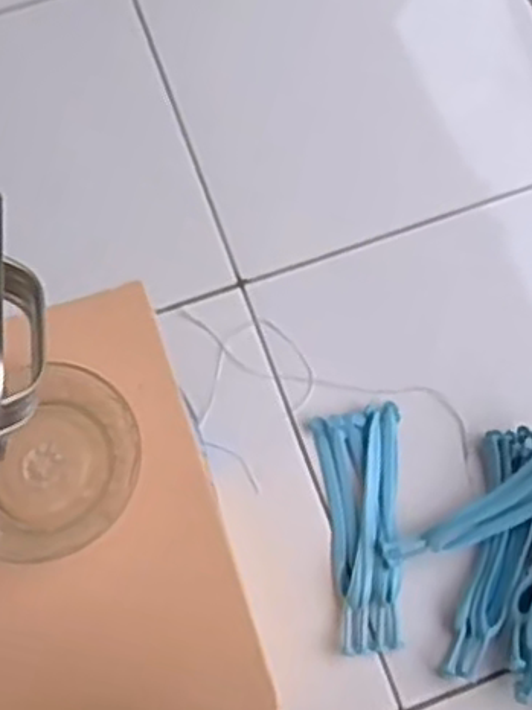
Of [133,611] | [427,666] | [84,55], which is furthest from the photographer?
[84,55]

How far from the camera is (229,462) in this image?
77.7 cm

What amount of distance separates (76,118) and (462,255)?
1.452 feet

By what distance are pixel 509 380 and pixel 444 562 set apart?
17.6 centimetres

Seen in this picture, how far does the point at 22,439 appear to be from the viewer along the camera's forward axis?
53.5 centimetres

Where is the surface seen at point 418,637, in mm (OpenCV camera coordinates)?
(121, 225, 709)

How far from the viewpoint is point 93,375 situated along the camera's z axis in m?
0.54

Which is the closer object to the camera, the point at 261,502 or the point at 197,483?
the point at 197,483

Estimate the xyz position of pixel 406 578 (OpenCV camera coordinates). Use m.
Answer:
(0.113, 0.180, 0.721)

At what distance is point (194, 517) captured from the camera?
0.52 metres

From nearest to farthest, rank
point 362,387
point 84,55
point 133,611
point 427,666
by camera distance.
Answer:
point 133,611 → point 427,666 → point 362,387 → point 84,55

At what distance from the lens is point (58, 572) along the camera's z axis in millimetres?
496

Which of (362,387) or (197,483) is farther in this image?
(362,387)

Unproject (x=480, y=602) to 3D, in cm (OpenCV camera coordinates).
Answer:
(17.0, 19.7, 70.4)

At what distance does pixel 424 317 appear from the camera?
82.2 centimetres

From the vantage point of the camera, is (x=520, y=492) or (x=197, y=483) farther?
(x=520, y=492)

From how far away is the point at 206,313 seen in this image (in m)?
0.83

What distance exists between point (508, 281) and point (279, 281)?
21.5 cm

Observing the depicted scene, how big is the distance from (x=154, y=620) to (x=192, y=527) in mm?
54

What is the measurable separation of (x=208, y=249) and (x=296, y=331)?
0.23 m

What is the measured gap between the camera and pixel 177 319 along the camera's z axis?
82.4 centimetres

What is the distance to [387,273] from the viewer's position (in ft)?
2.76

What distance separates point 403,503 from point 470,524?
0.06 meters
